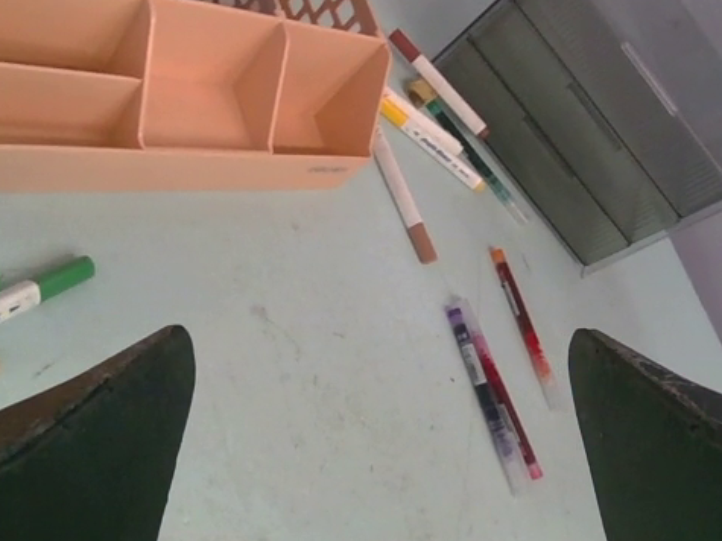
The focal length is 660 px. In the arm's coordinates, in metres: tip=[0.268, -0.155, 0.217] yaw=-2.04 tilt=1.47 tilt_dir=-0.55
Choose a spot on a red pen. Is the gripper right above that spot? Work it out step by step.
Red pen: at (554, 395)
Where the gripper would land: (97, 505)
Error right in the image ≈ 0.333 m
Error up in the image ≈ 0.126 m
Image right, in the arm's axes = (cos(yaw), sin(yaw)) = (cos(-2.04), sin(-2.04)) = (-0.452, -0.892)
Image up, in the arm's axes = (-sin(yaw), cos(yaw)) = (0.892, -0.452)
Move = error right × image right + error up × image up = 0.333 × (-0.452, -0.892) + 0.126 × (0.892, -0.452) = (-0.038, -0.354) m
Target = tip + move = (0.268, -0.155) + (-0.038, -0.354) = (0.230, -0.509) m
Distance to move = √((-0.038)² + (-0.354)²) = 0.356 m
Lined up (within 0.02 m)? 0.356 ≥ 0.02, so no
